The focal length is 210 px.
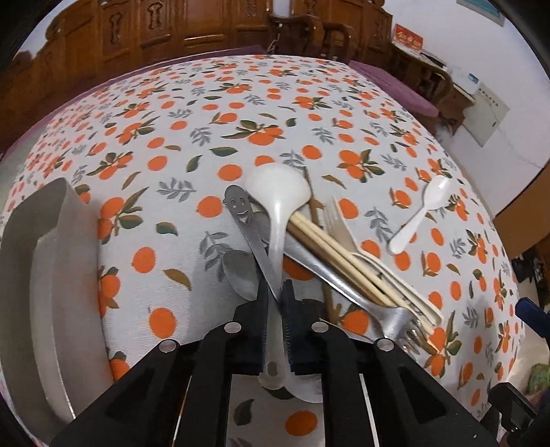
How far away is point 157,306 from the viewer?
0.123 meters

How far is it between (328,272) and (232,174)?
0.117 metres

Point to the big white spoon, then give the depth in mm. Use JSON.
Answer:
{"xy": [276, 219], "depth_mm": 148}

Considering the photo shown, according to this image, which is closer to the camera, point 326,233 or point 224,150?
point 326,233

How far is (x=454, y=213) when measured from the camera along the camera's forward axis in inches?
7.93

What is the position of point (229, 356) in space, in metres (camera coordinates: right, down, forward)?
(-0.016, 0.044, 0.066)

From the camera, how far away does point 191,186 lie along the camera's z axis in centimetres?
17.1

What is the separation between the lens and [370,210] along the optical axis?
7.12 inches

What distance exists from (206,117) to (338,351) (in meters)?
0.269

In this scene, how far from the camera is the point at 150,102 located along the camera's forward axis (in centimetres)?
24.4

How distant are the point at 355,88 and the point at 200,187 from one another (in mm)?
387

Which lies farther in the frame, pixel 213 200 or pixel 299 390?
pixel 213 200

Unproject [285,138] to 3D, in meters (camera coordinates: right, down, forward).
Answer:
(0.012, -0.105, 0.216)

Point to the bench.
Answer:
(229, 29)

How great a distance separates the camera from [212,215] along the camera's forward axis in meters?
0.160

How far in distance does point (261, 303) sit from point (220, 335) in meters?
0.029

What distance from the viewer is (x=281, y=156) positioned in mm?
200

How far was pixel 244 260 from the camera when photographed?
0.142 m

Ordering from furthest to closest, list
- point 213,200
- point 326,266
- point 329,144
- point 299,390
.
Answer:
point 329,144 → point 213,200 → point 326,266 → point 299,390
